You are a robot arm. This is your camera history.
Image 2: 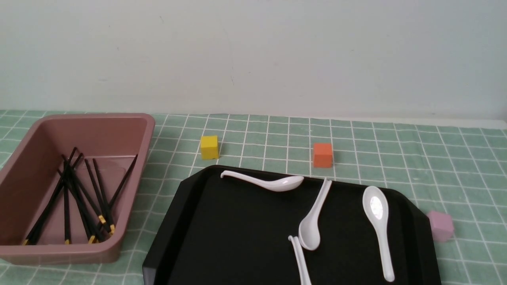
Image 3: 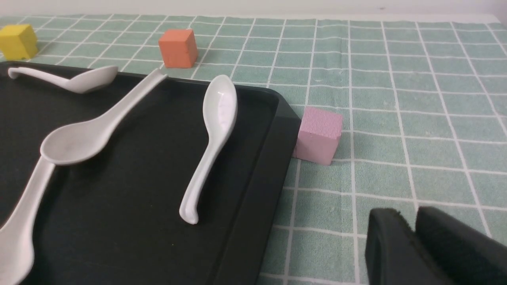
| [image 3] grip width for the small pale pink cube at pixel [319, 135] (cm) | 3 |
